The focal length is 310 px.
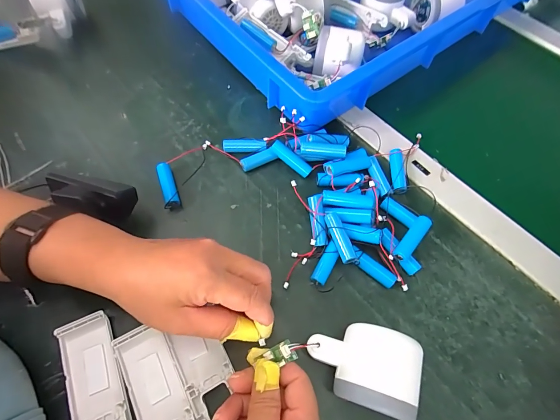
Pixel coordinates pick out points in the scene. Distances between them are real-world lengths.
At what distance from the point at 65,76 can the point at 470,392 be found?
583 mm

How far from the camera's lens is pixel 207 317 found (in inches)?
8.73

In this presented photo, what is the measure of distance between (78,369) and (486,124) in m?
0.660

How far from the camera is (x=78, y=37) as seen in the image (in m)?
0.427

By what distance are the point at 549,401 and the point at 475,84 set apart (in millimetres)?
489

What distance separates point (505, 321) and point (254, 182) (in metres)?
0.278

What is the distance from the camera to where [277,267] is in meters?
0.300

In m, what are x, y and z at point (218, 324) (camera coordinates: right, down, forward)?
(-0.045, 0.083, 0.224)

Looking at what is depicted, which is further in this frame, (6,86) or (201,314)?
(6,86)

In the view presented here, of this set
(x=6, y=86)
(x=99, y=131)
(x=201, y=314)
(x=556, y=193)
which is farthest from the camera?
(x=556, y=193)

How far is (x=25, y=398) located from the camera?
0.218 metres

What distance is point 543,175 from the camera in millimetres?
526

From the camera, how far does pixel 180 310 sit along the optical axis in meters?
0.213

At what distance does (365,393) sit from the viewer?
0.212m

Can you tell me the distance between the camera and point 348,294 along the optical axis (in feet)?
0.960

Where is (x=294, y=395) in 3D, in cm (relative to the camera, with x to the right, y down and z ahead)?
(1.0, 12.9, 21.5)

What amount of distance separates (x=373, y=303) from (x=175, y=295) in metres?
0.181

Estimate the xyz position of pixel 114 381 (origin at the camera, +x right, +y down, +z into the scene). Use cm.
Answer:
(-13.5, 14.0, 25.1)

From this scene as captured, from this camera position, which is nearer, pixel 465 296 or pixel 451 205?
pixel 465 296

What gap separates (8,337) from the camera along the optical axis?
10.17 inches

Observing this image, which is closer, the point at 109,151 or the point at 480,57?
the point at 109,151

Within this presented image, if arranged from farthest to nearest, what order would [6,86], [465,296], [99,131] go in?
[6,86], [99,131], [465,296]

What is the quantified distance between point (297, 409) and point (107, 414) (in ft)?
0.498
